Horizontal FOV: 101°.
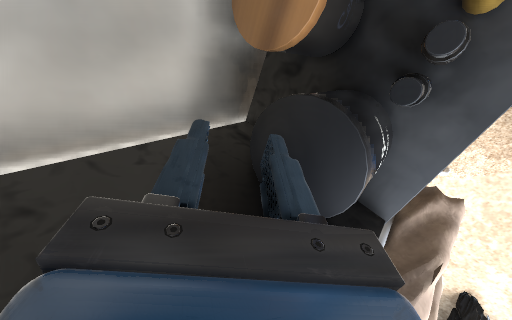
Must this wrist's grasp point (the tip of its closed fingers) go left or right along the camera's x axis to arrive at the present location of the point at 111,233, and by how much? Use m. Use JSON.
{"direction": "left", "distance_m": 0.022}

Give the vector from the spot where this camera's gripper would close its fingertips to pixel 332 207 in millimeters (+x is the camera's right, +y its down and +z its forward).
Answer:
(74, 49, 15)

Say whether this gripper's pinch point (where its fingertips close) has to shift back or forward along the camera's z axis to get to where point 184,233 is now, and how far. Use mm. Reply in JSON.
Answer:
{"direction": "back", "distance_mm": 95}

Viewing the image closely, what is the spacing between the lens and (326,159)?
0.159 m

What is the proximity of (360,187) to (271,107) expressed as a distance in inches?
3.62

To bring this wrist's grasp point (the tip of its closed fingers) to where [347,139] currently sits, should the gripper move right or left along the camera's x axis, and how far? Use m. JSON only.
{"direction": "right", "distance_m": 0.077}

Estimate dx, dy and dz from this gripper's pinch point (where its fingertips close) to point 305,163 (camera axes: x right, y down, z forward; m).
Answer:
(0.054, 0.014, 0.019)

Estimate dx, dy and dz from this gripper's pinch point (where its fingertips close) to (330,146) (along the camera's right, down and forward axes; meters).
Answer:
(0.068, 0.001, 0.002)

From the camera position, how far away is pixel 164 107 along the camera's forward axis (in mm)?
247

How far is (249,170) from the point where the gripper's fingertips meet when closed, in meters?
0.094

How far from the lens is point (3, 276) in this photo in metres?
0.111

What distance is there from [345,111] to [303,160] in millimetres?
49

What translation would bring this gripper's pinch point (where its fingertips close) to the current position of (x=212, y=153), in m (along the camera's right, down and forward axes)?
(-0.037, 0.004, 0.095)

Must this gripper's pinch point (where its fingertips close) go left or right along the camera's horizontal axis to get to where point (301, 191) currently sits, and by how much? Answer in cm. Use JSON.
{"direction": "right", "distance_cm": 3.6}

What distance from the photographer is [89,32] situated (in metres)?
0.161

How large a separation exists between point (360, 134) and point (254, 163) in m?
0.101

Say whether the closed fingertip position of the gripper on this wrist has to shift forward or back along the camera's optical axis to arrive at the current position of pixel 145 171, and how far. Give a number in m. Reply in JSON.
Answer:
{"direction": "forward", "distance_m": 0.043}

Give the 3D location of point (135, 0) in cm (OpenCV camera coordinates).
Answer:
(-9.7, -12.8, 17.0)

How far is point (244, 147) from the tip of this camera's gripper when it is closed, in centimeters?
12.6

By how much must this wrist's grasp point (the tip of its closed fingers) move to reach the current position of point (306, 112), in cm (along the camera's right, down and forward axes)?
(5.2, -2.4, 0.6)
